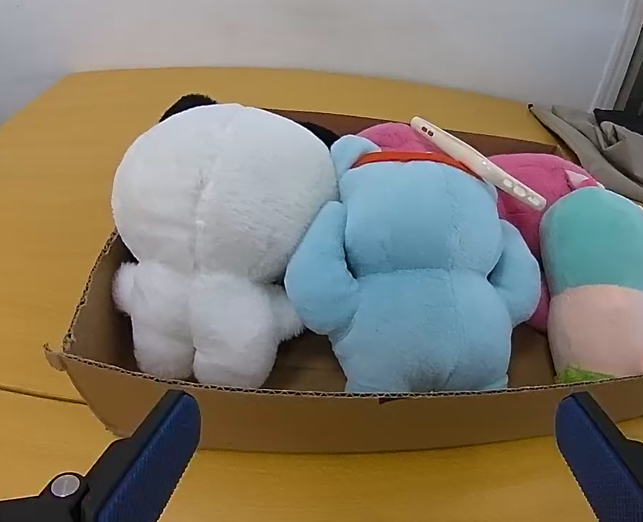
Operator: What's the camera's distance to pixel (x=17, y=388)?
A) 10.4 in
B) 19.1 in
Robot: A
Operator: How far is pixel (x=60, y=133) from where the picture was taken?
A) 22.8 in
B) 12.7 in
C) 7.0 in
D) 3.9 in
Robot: A
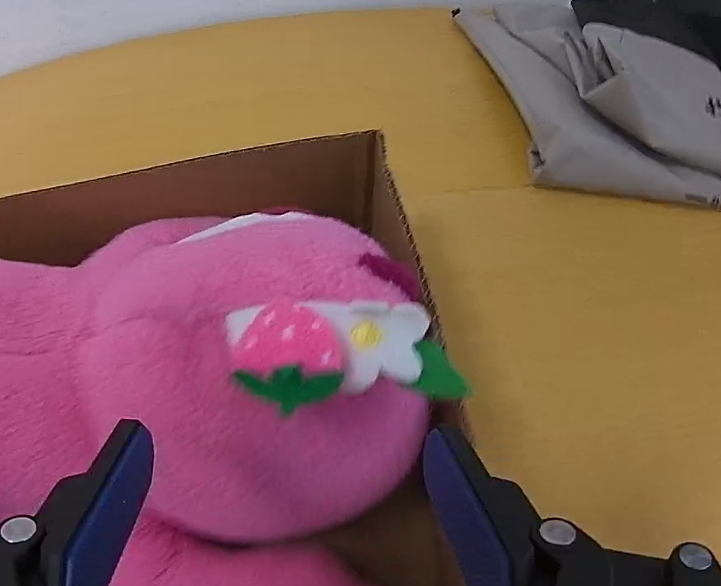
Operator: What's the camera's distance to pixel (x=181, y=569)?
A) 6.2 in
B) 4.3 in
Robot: A
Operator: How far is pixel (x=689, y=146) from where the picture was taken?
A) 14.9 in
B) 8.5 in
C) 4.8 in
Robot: A
